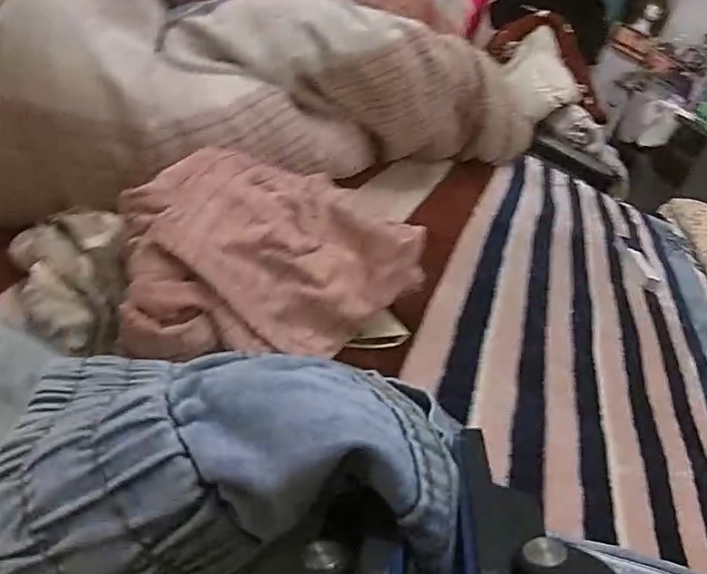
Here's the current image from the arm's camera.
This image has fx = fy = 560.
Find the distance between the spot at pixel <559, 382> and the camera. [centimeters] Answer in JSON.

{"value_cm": 52}

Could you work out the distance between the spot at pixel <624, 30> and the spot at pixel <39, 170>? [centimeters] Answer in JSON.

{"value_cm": 298}

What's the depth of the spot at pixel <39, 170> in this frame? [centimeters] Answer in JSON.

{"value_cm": 37}

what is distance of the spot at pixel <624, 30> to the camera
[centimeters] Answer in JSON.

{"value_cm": 248}

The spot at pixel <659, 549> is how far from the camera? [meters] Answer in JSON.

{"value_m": 0.36}

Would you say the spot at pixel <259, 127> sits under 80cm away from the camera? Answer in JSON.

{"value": true}

